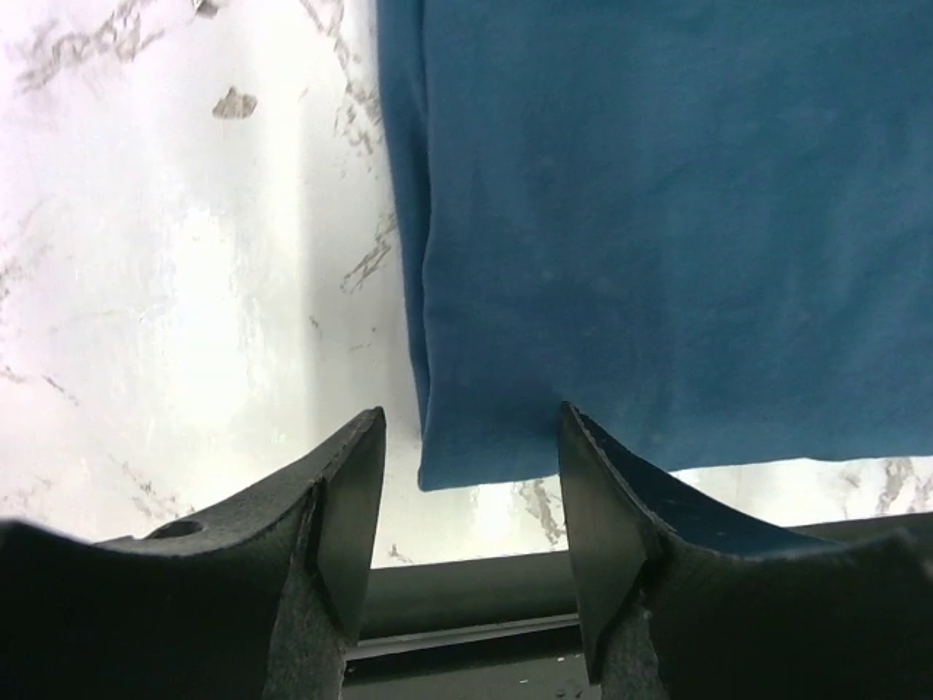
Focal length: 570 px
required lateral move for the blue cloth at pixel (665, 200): right
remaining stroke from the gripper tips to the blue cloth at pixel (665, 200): 5.8 cm
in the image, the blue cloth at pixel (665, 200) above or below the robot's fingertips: above
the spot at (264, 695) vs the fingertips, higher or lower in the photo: lower
